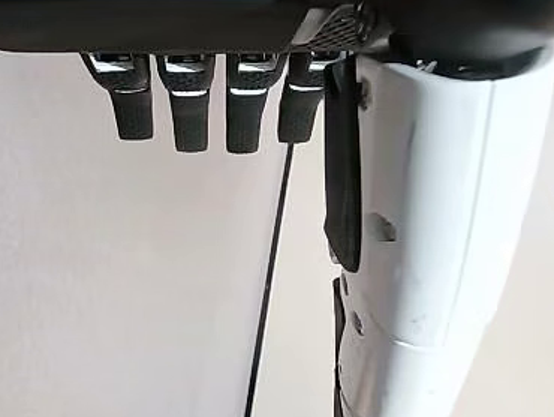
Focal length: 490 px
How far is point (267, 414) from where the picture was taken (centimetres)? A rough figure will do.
154 centimetres
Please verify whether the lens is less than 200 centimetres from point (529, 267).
Yes
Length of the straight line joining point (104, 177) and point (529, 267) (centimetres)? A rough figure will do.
99 centimetres
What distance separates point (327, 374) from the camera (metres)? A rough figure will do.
1.46 metres
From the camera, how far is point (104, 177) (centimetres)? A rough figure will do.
91 centimetres
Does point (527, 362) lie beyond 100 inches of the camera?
No
